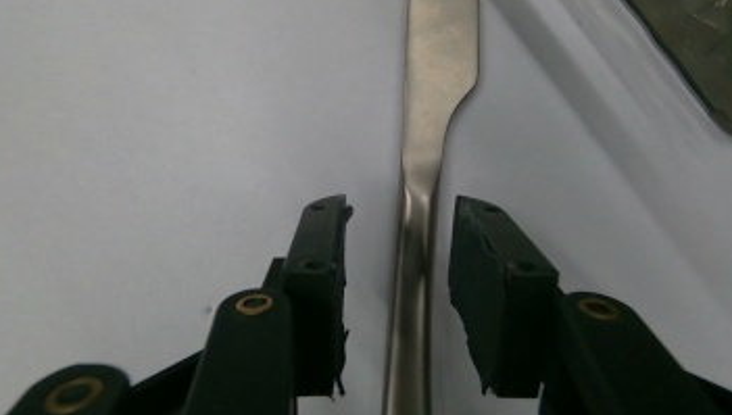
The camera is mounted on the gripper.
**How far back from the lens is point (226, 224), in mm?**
It's 125 millimeters away.

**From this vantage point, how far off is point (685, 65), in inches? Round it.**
5 inches.

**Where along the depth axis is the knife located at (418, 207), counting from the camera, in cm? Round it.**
The knife located at (418, 207) sits about 12 centimeters away.

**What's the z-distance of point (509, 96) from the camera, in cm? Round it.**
It's 12 centimeters away.

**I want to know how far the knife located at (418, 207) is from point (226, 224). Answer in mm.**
Best guess: 53 millimeters.

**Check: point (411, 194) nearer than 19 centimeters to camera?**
yes

